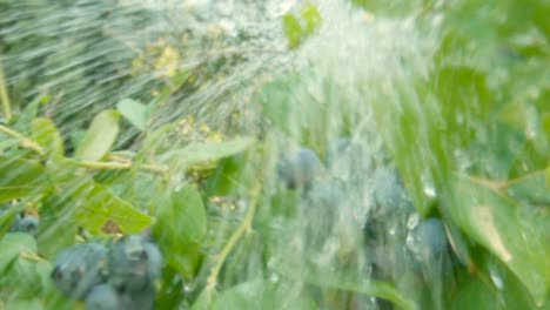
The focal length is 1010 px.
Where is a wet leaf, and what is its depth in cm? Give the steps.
Position in the image: (207, 152)
Edge pixels: (162, 160), (253, 142)
Span in pixels = sqrt((253 - 162)^2 + (160 - 142)^2) = 93 px
Actual span: about 2.9 cm
Distance = focal length * actual span / span in pixels = 1010 * 2.9 / 93 = 31.5 cm
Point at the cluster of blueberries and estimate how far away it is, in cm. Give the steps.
Position in the image: (383, 211)
Edge pixels: (292, 149), (443, 268)
Span in pixels = sqrt((443 - 292)^2 + (268 - 149)^2) = 192 px
Actual span: about 5.6 cm
Distance = focal length * actual span / span in pixels = 1010 * 5.6 / 192 = 29.5 cm
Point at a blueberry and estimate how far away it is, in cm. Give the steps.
Position in the image: (133, 263)
Edge pixels: (116, 288), (148, 242)
Span in pixels = sqrt((148 - 116)^2 + (288 - 242)^2) = 56 px
Actual span: about 1.7 cm
Distance = focal length * actual span / span in pixels = 1010 * 1.7 / 56 = 30.7 cm
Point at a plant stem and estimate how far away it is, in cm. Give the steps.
Position in the image: (234, 238)
Edge pixels: (207, 288), (261, 186)
Span in pixels = sqrt((261 - 207)^2 + (288 - 186)^2) = 115 px
Actual span: about 3.6 cm
Distance = focal length * actual span / span in pixels = 1010 * 3.6 / 115 = 31.6 cm
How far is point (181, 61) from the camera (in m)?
0.348
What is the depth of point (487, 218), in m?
0.274
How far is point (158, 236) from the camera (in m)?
0.326
